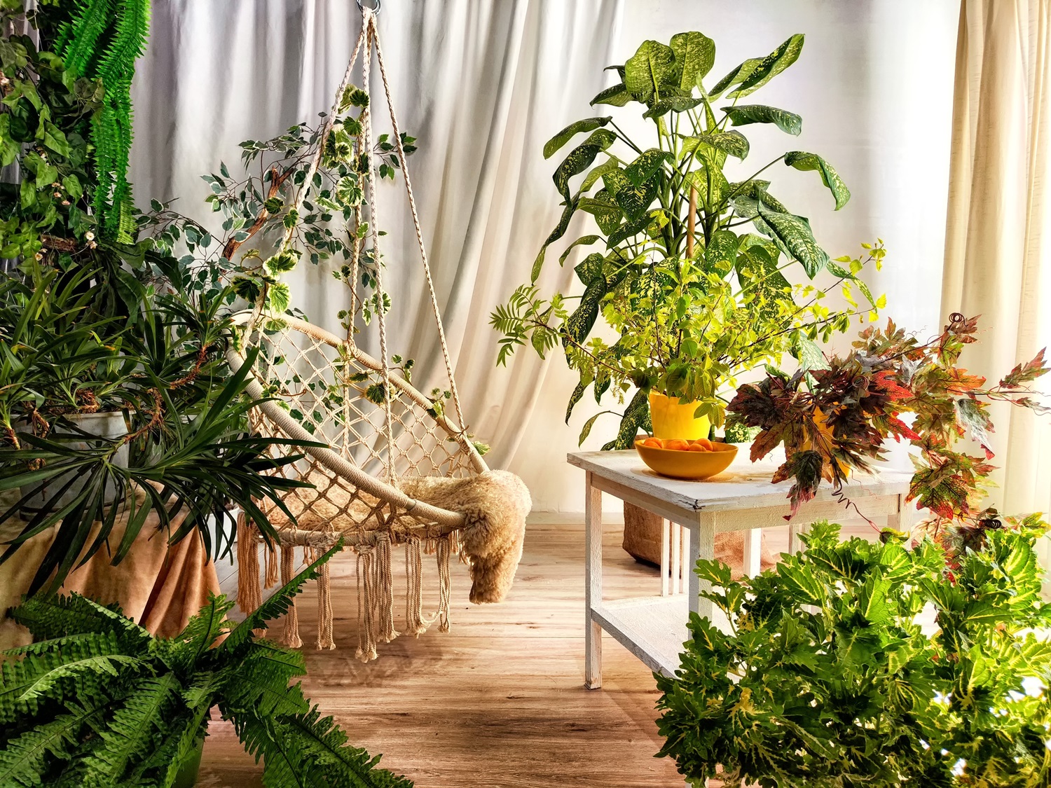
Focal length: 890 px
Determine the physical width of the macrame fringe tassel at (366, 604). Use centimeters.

4 centimeters

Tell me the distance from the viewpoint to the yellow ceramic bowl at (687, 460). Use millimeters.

2136 millimeters

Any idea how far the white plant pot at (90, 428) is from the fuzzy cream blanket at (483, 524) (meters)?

1.07 meters

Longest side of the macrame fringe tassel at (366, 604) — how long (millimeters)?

332 millimeters

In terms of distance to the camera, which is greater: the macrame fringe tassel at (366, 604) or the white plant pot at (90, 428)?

The macrame fringe tassel

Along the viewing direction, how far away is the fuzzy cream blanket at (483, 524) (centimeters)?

259 centimeters

